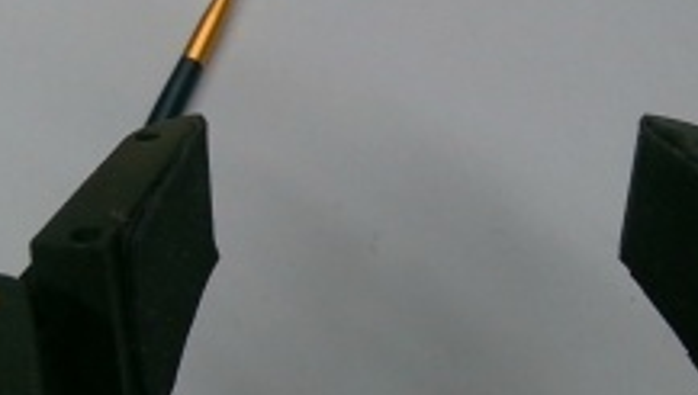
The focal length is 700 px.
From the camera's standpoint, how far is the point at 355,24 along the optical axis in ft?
0.739

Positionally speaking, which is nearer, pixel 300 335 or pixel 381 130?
pixel 300 335

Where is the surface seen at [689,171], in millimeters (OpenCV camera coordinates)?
(42, -3, 84)

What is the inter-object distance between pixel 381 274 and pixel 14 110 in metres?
0.119

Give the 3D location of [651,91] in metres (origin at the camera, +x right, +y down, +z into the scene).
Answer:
(0.097, -0.034, 0.220)

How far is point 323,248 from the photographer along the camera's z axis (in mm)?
196

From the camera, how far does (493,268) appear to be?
19.6 cm

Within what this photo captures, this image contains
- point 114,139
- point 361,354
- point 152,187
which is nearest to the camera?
point 152,187

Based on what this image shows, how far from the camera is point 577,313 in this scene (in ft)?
0.631

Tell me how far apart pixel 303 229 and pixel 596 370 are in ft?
0.284

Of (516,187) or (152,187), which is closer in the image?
(152,187)

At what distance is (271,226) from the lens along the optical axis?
198 mm

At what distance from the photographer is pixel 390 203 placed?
202mm

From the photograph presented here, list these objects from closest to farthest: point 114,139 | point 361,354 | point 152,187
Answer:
point 152,187 → point 361,354 → point 114,139

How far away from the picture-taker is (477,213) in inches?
7.94

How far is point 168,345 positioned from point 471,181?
0.449 feet

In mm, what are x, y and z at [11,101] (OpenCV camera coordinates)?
(-101, -29, 209)

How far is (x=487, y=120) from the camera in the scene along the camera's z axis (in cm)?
21.3

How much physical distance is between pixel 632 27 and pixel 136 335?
208 mm

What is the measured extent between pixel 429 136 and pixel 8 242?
0.122m

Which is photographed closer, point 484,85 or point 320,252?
point 320,252

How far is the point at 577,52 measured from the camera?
0.737 ft

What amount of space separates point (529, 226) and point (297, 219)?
0.217 ft
